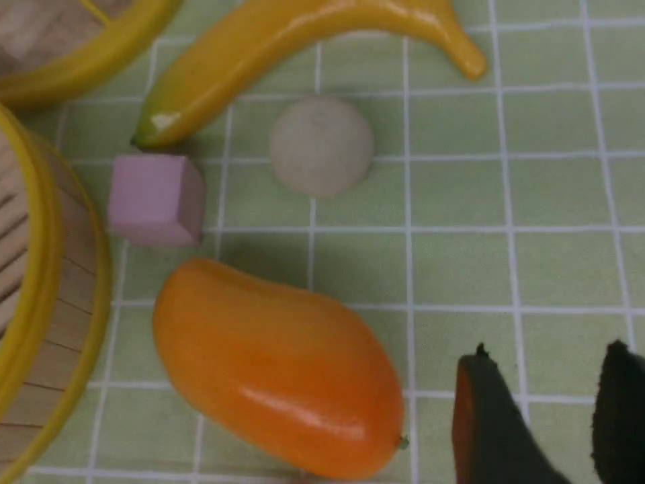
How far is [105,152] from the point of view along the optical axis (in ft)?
1.104

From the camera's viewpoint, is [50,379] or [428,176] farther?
[428,176]

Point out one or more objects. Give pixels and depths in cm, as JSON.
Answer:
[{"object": "steamer basket", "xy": [34, 221], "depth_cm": 25.1}]

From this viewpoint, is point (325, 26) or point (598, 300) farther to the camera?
point (325, 26)

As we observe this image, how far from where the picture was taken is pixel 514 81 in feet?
1.076

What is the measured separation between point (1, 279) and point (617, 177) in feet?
0.978

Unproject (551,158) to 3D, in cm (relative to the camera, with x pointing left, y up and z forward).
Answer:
(-11.4, 4.1, 31.0)

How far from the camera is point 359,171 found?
0.978 ft

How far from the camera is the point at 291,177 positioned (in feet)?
0.966

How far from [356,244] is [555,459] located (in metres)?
0.130

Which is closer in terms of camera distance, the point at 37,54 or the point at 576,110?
the point at 576,110

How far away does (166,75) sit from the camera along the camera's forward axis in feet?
1.067

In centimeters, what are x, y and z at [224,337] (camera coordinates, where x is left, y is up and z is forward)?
(3.9, -3.8, 23.9)

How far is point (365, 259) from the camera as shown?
301 mm

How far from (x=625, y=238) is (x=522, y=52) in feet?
0.376

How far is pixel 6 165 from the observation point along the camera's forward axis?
0.305 meters

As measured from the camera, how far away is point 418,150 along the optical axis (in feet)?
1.046

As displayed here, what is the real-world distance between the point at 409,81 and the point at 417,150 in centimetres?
4.2
